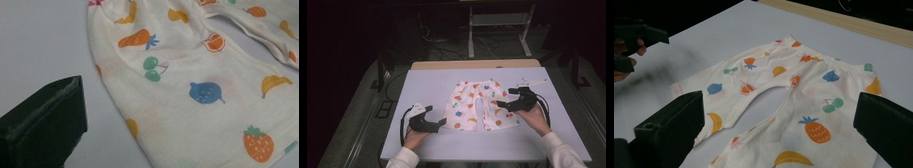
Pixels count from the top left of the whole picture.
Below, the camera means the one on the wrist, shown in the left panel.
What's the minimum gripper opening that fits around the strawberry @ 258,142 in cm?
2.4 centimeters
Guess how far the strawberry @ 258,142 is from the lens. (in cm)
18.2 centimeters
